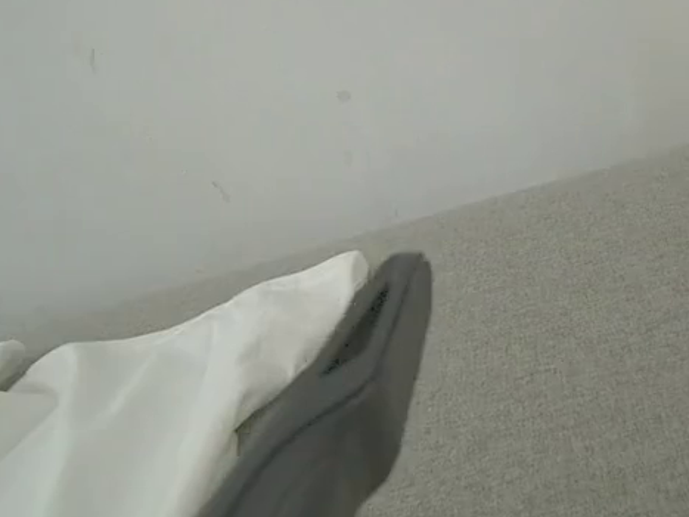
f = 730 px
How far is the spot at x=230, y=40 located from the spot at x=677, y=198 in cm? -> Approximately 35.0 centimetres
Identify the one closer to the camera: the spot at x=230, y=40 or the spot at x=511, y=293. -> The spot at x=511, y=293
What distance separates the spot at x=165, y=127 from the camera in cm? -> Approximately 61.8 centimetres
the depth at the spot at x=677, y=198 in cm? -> Approximately 34.9 centimetres
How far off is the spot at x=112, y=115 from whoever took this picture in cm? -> Approximately 61.9 centimetres
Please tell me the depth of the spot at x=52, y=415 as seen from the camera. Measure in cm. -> Approximately 42.8 centimetres
